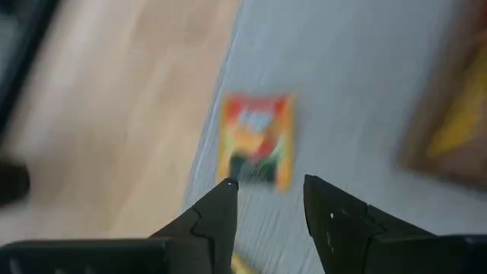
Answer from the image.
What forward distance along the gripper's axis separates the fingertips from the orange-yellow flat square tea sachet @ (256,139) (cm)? roughly 10.5 cm
